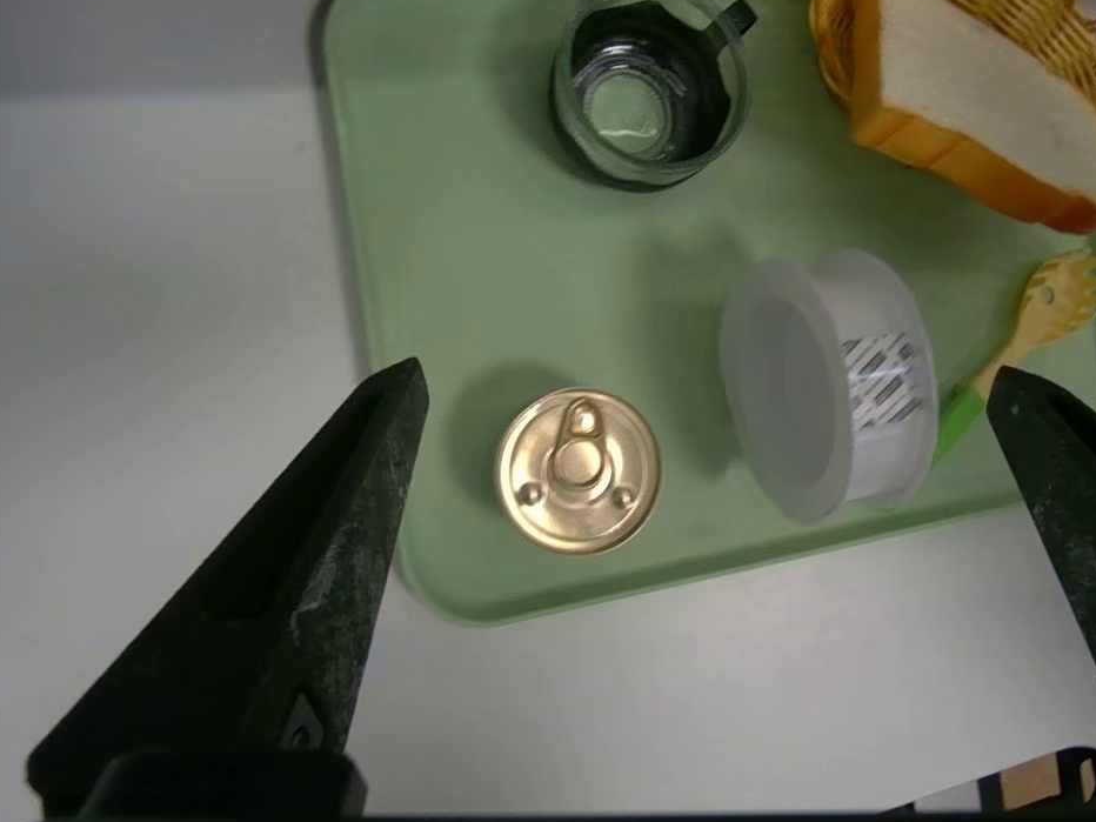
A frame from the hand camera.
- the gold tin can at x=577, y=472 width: 64 millimeters
